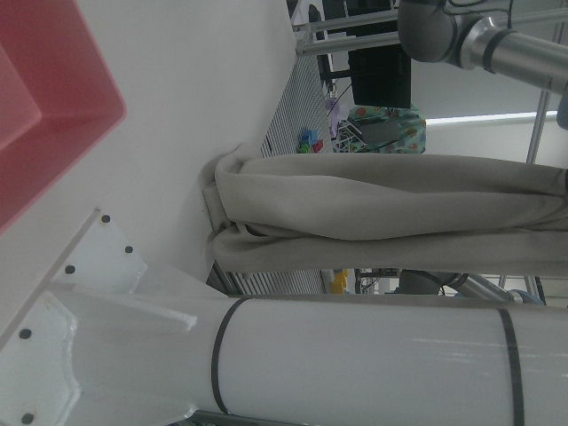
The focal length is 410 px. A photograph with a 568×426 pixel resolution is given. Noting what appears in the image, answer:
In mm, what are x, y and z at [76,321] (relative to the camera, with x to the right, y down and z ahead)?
(-233, 123, 456)

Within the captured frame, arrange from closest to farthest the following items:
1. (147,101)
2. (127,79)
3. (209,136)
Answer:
(127,79) < (147,101) < (209,136)

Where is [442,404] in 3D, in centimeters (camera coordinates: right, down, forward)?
(12.8, 15.8, 33.5)

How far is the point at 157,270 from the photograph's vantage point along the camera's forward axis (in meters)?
0.567

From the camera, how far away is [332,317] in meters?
0.401

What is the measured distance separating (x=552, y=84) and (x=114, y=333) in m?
0.858

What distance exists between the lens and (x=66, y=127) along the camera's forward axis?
41.0 cm

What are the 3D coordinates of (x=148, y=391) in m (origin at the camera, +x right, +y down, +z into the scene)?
(-0.142, 0.187, 0.424)

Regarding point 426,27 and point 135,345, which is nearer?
point 135,345

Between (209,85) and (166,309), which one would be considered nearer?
(166,309)

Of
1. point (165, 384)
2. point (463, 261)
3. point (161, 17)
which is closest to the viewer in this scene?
point (165, 384)

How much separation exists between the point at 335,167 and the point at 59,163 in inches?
20.62

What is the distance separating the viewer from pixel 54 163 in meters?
0.350

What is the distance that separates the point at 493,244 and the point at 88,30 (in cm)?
66.3

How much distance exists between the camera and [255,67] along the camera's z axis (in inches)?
41.67

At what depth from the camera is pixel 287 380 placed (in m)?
0.376

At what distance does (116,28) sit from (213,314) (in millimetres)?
404

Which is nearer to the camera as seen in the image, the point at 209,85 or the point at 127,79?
the point at 127,79

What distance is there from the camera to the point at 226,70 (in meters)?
0.892

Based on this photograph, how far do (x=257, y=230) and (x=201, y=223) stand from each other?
0.351ft

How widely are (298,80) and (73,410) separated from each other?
1267 mm

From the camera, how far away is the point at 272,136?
1181 mm

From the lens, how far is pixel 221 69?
0.868m
